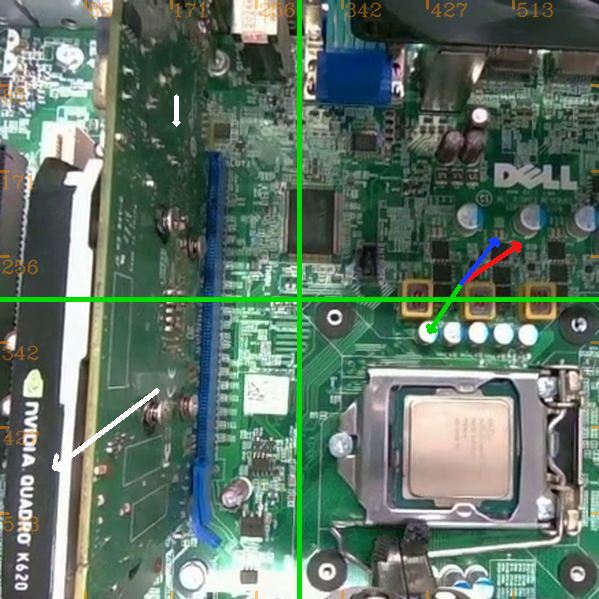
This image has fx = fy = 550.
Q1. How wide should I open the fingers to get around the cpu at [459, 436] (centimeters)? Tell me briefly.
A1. roughly 3.1 cm

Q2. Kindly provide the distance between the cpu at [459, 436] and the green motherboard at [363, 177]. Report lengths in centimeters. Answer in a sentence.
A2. I'd say 8.3 cm.

